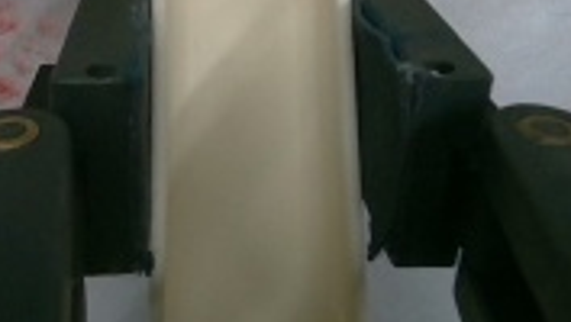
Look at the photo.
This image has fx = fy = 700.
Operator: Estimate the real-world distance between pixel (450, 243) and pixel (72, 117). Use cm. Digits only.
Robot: 4.6
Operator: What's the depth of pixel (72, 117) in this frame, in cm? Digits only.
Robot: 7.2
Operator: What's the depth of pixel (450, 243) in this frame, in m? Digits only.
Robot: 0.086
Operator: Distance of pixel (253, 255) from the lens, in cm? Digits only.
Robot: 9.5
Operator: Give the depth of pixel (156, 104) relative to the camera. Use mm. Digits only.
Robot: 85
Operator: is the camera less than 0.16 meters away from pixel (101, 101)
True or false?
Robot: True.
